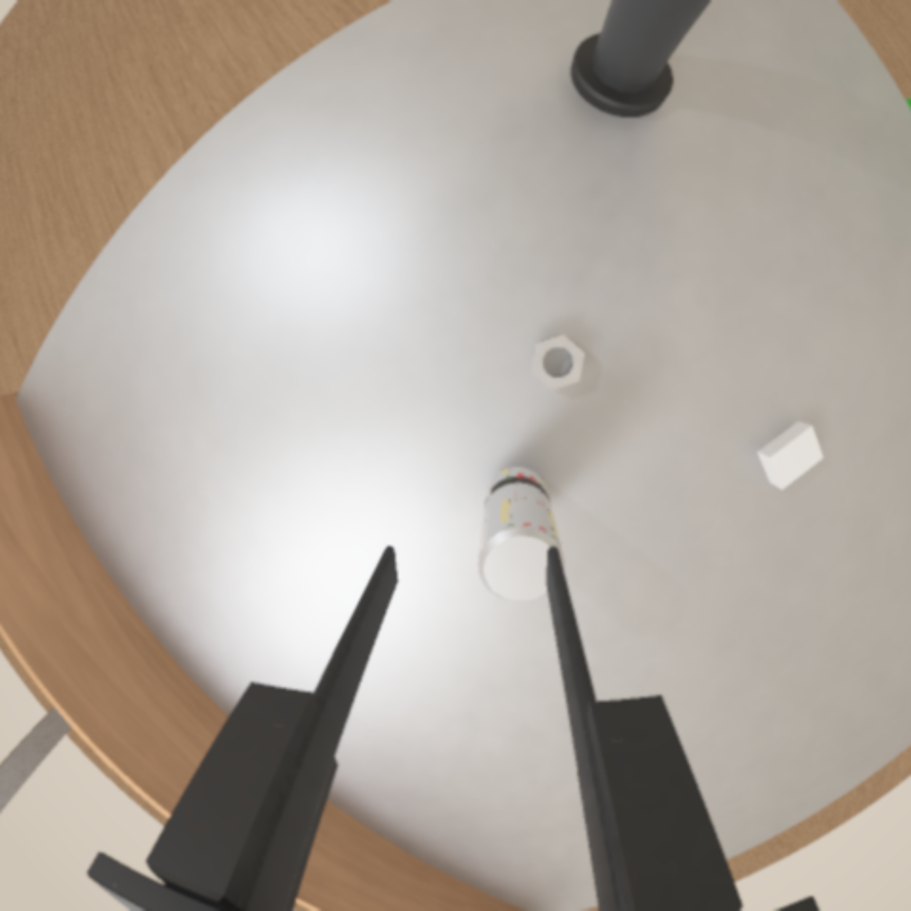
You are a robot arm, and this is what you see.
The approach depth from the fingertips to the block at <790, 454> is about 8.4 inches.
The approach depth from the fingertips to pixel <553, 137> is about 9.4 inches.
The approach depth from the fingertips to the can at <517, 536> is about 4.1 inches.
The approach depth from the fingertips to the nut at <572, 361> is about 8.9 inches.
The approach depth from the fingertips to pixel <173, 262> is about 9.6 inches.
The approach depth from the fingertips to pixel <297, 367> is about 9.5 inches.
